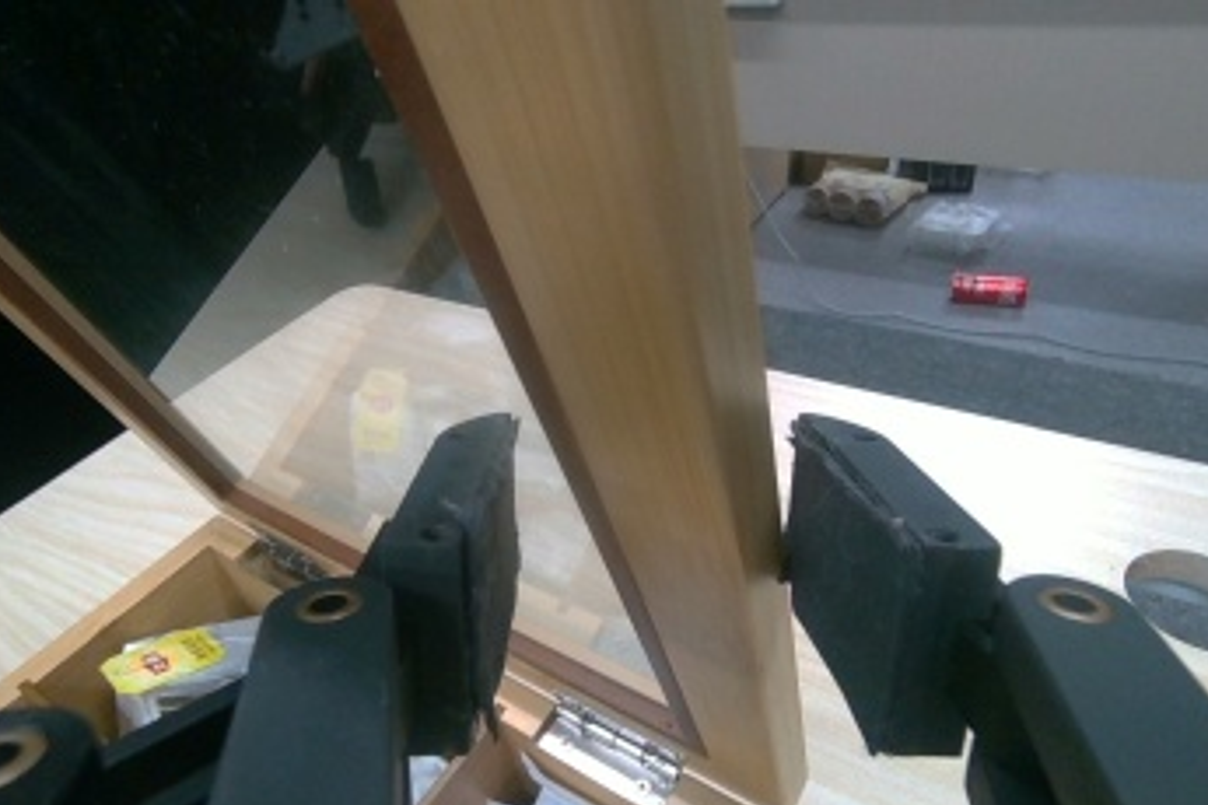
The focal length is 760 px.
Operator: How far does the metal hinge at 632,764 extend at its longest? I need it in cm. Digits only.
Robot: 4
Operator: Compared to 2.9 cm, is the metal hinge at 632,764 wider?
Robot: No.
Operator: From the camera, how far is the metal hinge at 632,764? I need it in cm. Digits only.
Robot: 20
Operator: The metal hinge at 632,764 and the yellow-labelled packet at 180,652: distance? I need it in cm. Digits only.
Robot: 16
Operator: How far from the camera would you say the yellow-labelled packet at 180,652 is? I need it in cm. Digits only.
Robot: 25
